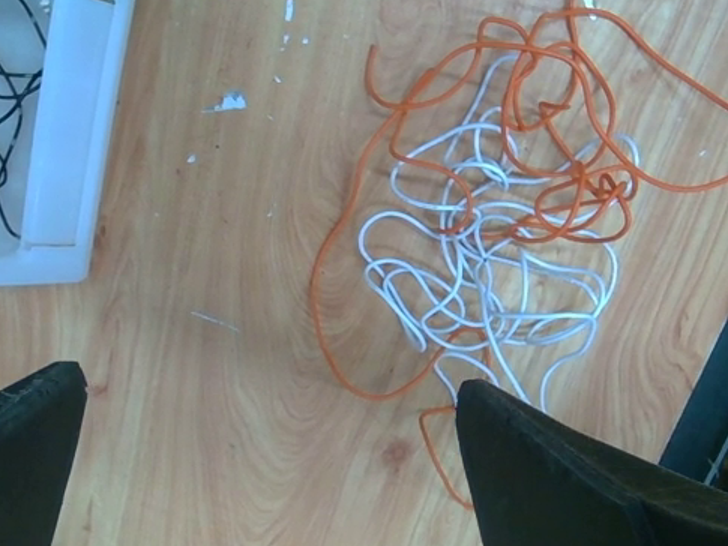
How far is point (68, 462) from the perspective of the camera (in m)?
0.14

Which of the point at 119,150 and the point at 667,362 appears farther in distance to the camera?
the point at 667,362

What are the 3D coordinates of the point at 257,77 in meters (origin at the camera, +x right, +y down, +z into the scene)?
(-0.044, -0.079, 0.261)

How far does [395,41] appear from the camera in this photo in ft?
0.86

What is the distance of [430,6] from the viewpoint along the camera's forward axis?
0.854ft

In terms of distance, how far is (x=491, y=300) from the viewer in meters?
0.29

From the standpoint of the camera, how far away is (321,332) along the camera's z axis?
28.7 centimetres

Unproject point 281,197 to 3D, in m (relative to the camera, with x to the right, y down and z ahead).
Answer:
(-0.035, -0.032, 0.273)

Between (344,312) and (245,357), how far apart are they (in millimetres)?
49

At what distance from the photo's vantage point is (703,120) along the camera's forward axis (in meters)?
0.28

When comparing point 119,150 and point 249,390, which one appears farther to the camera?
point 249,390

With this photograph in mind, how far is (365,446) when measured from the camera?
11.88 inches

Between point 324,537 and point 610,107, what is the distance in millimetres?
229

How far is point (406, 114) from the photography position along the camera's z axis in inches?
10.43

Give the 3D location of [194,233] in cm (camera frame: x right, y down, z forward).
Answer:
(-7.3, -1.7, 27.4)

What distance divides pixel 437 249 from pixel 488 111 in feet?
0.19

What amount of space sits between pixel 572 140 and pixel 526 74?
3.3 centimetres

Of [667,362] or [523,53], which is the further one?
[667,362]

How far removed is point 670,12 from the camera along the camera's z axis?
0.877ft

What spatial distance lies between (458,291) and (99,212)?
0.16m

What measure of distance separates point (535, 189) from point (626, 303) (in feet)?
0.21
